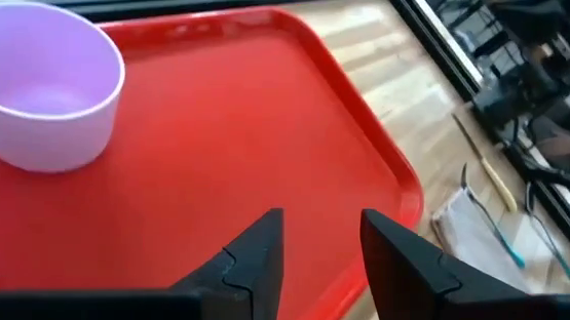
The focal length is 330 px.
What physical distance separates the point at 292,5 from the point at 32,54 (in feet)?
1.276

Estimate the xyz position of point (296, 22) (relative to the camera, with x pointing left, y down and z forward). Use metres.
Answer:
(-0.017, -0.199, 0.484)

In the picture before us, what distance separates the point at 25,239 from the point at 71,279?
4.1 cm

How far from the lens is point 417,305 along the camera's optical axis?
0.065m

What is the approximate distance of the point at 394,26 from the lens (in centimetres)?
69.4

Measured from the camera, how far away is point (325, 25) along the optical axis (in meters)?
0.555

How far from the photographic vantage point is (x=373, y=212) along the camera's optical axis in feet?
0.332

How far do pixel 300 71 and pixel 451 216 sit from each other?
305mm

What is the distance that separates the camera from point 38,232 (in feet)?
0.783

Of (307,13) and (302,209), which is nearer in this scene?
(302,209)

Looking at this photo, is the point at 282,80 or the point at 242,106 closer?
the point at 242,106

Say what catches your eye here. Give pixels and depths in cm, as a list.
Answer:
- mug (43,88): 26.4 cm

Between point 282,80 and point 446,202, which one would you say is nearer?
point 282,80

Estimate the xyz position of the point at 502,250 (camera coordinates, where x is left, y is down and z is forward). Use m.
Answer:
(-0.356, 0.149, 0.523)

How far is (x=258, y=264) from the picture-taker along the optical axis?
69 mm

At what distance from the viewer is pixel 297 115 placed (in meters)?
0.427

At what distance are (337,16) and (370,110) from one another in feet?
0.705

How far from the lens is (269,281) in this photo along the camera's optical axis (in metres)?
0.079
